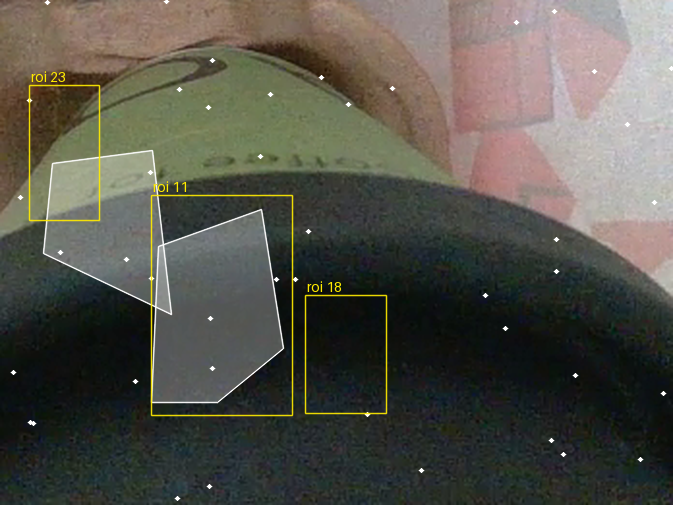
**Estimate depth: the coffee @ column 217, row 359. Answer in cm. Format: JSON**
{"answer_cm": 5.3}

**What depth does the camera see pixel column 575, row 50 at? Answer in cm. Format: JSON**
{"answer_cm": 18.8}

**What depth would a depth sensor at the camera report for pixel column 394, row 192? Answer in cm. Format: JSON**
{"answer_cm": 5.9}

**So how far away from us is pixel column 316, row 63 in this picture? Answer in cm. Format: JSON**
{"answer_cm": 14.8}

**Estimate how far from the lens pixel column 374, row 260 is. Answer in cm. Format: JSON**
{"answer_cm": 5.5}

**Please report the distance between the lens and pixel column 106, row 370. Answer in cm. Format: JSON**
{"answer_cm": 5.4}

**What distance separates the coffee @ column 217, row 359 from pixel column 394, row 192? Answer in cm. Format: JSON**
{"answer_cm": 1.8}

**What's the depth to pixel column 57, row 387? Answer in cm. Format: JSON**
{"answer_cm": 5.4}

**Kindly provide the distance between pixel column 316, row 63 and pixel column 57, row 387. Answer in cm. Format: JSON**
{"answer_cm": 10.7}

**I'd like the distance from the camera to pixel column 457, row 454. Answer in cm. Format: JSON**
{"answer_cm": 5.1}

